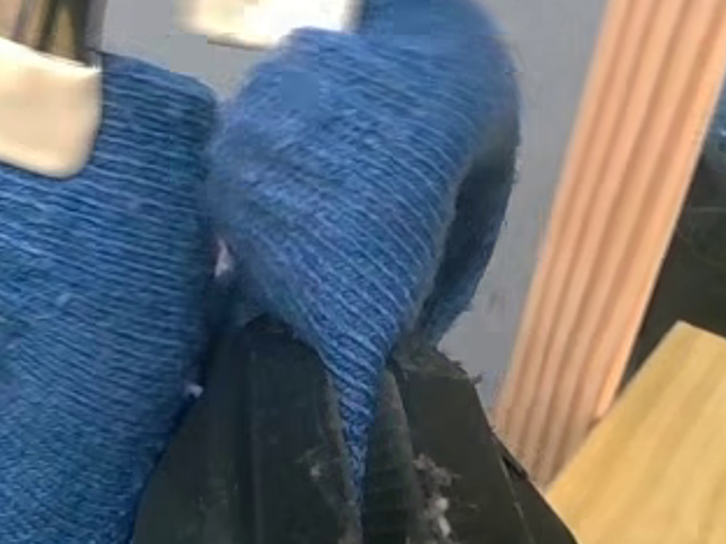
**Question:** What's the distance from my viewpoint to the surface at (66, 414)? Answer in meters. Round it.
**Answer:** 0.08 m

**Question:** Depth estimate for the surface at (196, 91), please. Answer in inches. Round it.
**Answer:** 4 in

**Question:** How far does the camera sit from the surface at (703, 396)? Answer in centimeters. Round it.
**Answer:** 41 cm

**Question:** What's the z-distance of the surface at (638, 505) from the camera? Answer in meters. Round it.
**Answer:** 0.35 m

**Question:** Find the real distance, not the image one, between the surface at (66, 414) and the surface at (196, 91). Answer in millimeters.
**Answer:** 35 mm

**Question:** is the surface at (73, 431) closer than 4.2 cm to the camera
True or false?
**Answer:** false

